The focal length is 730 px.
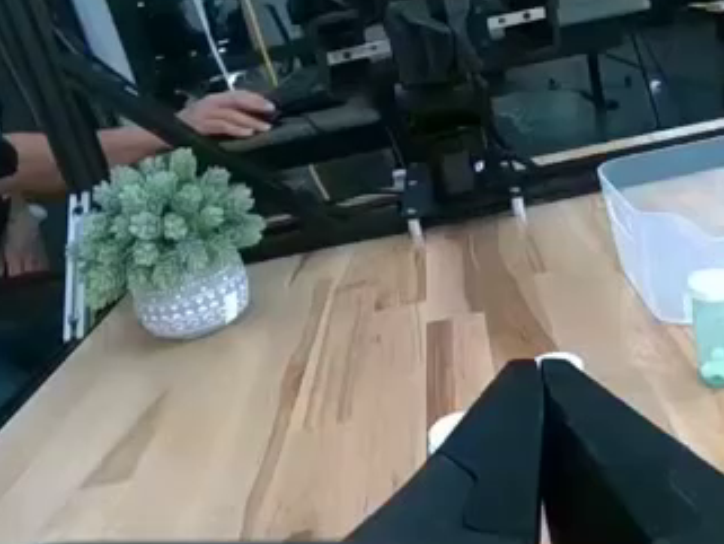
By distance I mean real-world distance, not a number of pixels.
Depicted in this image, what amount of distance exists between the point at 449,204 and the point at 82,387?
1.175 ft

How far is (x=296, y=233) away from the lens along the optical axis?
764 millimetres

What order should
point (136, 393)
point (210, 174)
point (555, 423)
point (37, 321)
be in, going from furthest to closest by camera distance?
point (37, 321) > point (210, 174) > point (136, 393) > point (555, 423)

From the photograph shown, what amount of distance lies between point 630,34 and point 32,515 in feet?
3.180

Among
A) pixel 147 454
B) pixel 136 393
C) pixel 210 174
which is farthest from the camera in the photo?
pixel 210 174

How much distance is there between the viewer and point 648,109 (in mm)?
3258

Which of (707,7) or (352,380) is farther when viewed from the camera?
(707,7)

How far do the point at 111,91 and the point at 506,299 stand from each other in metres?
0.425

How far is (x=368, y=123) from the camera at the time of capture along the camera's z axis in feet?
3.523

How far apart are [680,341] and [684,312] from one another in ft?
0.074

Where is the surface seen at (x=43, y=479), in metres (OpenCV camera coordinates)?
(-0.190, 0.126, 0.481)

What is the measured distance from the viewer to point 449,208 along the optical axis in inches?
28.26

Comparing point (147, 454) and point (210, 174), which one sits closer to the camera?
point (147, 454)

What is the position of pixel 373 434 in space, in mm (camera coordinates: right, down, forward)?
(8, 94, 427)

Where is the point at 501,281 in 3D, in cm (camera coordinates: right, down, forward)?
(11.3, 0.7, 57.3)

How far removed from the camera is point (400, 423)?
429 mm

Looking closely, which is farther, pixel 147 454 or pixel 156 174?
pixel 156 174

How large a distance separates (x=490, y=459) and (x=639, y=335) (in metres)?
0.406

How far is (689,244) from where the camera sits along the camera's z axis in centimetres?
40.6

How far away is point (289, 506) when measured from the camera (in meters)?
0.389

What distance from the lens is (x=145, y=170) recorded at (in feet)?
2.025

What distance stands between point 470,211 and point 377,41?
7.67 inches

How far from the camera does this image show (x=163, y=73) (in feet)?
12.485
